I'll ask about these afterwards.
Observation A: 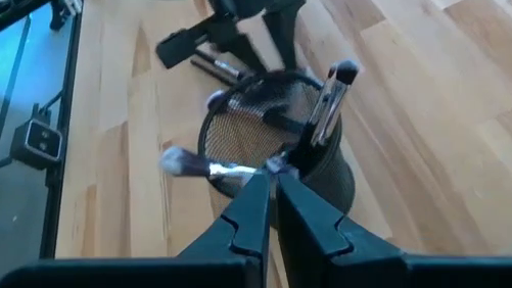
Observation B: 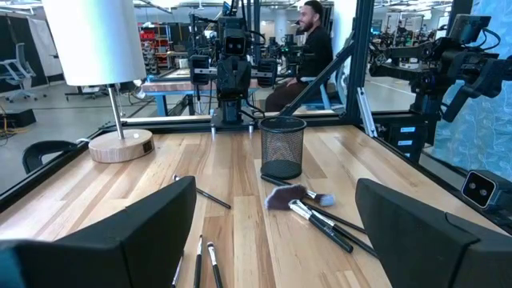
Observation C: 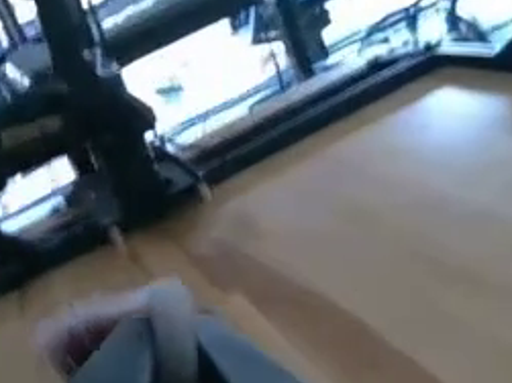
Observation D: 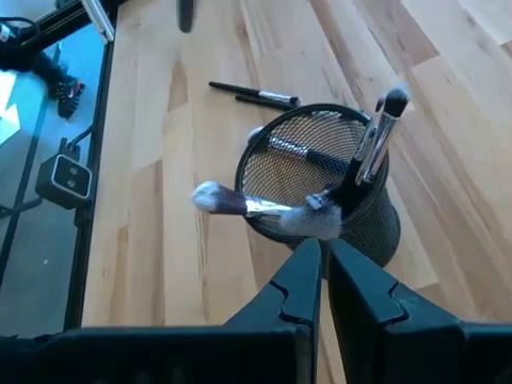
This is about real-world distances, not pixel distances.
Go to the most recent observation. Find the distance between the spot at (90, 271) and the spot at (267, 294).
358 millimetres
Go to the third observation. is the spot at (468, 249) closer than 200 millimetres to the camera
no
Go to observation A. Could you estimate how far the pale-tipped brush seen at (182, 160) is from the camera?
177 millimetres
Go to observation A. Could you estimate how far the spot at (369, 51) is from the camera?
318 millimetres
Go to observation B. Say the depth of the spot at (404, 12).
4173 millimetres
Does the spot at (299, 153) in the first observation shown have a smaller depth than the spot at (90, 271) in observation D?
yes
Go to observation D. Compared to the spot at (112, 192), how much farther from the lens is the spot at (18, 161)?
1903 millimetres
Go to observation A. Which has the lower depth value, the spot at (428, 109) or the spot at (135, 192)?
the spot at (428, 109)
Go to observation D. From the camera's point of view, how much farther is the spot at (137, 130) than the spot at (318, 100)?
113 millimetres
